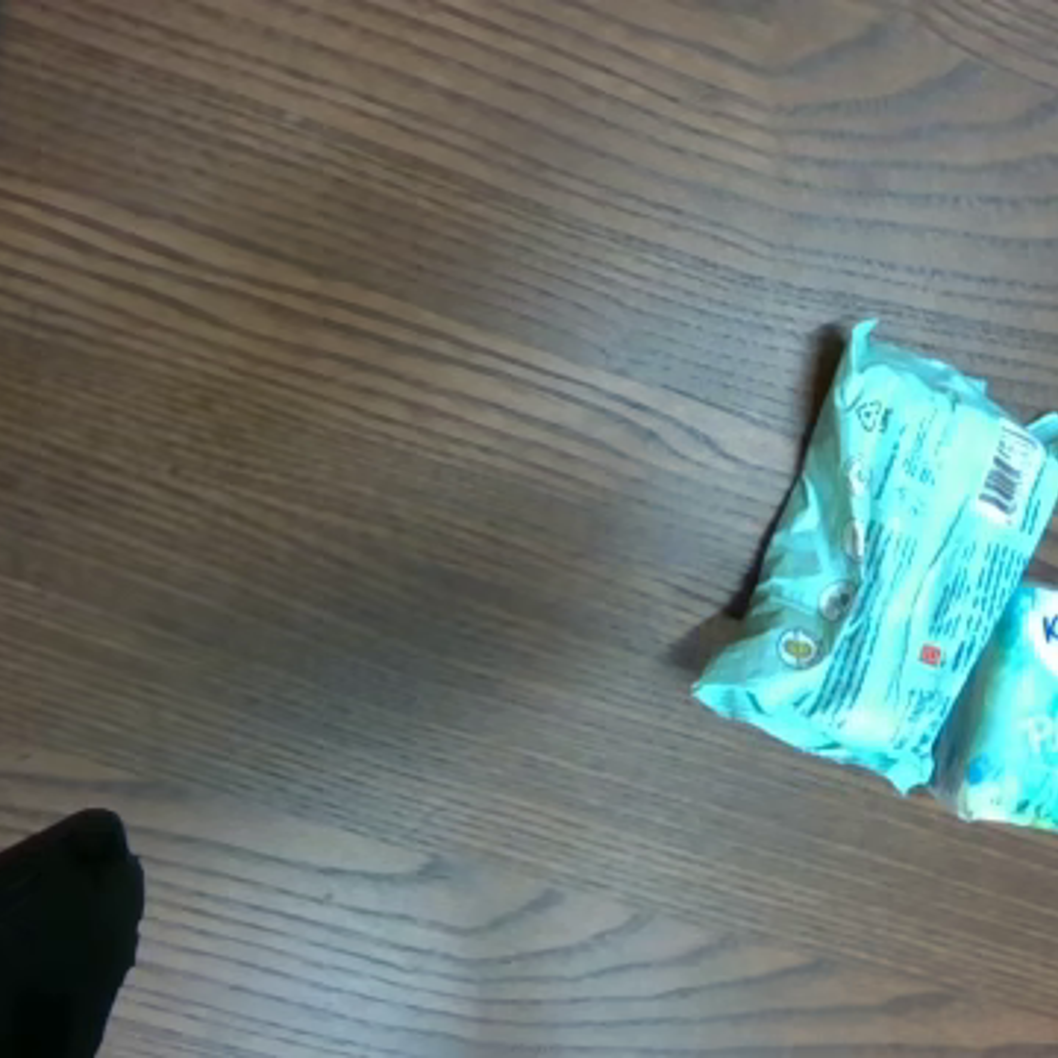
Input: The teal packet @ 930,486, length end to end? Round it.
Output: 12 cm.
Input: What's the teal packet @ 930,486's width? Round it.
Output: 7 cm.
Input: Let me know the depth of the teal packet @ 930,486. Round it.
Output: 27 cm.
